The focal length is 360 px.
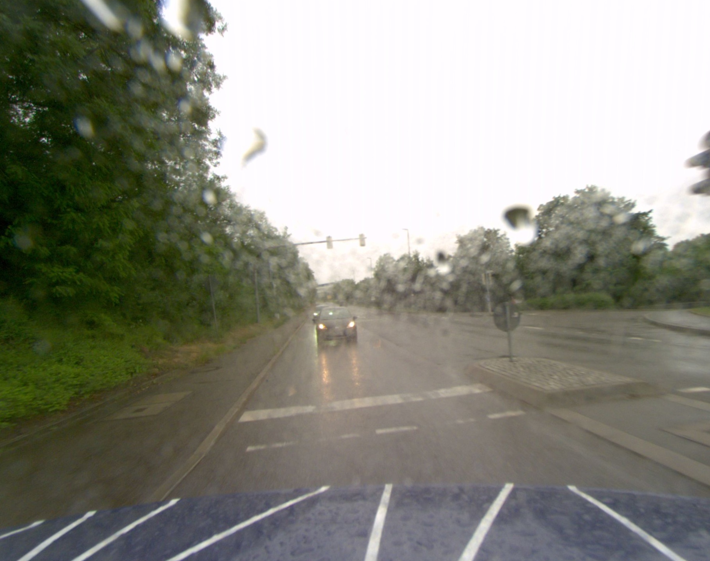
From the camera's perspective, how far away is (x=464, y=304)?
42717 mm

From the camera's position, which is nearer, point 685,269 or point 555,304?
point 555,304

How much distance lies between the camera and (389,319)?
93.9ft

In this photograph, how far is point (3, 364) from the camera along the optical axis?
686 cm

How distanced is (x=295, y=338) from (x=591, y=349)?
43.6ft

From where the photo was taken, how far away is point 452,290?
42.8 m

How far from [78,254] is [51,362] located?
168 inches

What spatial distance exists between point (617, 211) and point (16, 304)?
149 feet

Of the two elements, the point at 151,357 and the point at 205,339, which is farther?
the point at 205,339

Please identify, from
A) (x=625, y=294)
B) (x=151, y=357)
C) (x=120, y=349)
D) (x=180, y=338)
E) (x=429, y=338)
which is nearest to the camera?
(x=120, y=349)

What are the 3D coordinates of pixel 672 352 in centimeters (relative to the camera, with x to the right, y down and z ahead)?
(824, 184, 831)

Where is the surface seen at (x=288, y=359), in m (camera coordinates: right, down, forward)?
(-2.05, 2.55, 11.58)

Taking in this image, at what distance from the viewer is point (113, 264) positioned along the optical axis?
1003 cm

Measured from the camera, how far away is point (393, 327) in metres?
21.6

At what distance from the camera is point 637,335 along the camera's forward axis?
36.8 ft

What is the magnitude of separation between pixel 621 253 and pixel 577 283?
16.9 ft

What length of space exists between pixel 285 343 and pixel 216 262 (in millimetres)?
9575

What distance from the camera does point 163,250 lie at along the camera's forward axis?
14700 mm

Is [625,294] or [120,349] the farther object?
[625,294]

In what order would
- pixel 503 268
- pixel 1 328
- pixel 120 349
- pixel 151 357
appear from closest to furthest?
pixel 1 328 → pixel 120 349 → pixel 151 357 → pixel 503 268

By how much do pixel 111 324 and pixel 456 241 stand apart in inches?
1666

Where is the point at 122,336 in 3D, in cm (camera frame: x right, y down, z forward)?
(-595, 149, 985)

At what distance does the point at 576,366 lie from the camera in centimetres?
743
